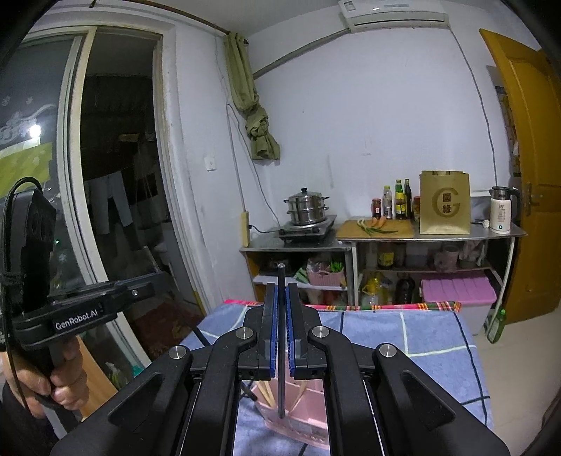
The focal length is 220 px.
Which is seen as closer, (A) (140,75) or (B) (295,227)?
(B) (295,227)

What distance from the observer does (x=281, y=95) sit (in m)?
1.464

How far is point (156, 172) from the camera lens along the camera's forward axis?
2.501m

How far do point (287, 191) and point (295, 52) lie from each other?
1181mm

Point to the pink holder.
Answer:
(305, 421)

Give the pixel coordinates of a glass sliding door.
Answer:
[41, 93]

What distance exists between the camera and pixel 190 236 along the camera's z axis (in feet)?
3.911

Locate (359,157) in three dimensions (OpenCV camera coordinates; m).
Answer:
(0.565, -0.546, 1.370)

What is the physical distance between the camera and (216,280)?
129.0cm

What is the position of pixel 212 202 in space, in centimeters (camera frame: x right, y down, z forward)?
(-40.3, -19.8, 125.5)

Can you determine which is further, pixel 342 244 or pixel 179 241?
pixel 179 241

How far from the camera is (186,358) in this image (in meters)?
0.062

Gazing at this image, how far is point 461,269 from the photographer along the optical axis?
1.038m

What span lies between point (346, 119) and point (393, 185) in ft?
1.855

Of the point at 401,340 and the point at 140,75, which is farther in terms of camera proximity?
the point at 140,75

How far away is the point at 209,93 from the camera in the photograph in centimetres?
115.4

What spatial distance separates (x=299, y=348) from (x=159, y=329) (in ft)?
6.977

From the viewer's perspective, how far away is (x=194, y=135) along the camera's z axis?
1116mm

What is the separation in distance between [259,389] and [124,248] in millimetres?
3095
